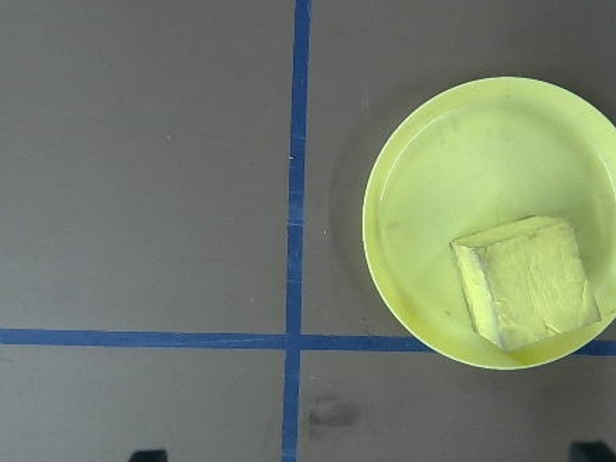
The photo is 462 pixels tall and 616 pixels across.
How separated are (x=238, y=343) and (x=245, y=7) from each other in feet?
0.711

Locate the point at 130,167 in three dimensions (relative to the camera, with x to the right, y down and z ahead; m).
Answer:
(-0.113, -0.040, 0.420)

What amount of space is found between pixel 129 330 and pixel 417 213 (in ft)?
0.657

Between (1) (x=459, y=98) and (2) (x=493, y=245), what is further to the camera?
(1) (x=459, y=98)

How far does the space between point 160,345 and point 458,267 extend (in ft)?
0.653

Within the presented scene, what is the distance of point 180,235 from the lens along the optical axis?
42.3 cm

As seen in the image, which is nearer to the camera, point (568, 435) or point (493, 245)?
point (493, 245)

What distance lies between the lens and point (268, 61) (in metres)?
0.421

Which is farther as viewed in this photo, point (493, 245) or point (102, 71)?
point (102, 71)

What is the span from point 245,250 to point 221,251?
0.051ft

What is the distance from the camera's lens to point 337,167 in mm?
425

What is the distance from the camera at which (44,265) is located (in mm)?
421

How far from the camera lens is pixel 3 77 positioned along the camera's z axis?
41.5cm

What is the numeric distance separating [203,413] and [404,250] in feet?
0.550

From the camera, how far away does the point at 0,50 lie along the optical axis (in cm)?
41.5

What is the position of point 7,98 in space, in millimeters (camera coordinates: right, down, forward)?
(-190, -84, 416)

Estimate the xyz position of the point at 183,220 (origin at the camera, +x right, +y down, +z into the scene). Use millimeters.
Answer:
(-80, -7, 423)

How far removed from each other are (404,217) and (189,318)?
0.504ft

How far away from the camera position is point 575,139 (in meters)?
0.423

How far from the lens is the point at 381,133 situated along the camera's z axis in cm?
42.5

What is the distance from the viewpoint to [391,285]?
1.378ft
